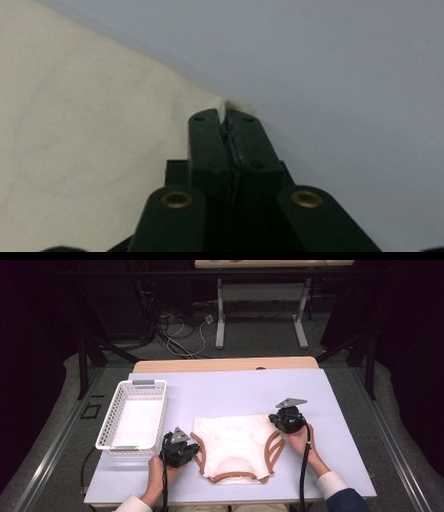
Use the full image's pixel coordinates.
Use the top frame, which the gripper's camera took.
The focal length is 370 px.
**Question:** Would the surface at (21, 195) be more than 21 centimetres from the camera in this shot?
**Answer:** no

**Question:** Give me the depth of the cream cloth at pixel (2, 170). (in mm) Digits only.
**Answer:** 113

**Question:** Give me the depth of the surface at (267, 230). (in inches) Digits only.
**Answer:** 3.1

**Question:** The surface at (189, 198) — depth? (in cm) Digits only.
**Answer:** 7.2

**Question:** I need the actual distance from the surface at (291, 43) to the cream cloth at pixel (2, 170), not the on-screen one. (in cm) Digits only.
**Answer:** 11.5

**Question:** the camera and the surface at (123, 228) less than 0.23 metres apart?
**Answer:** yes

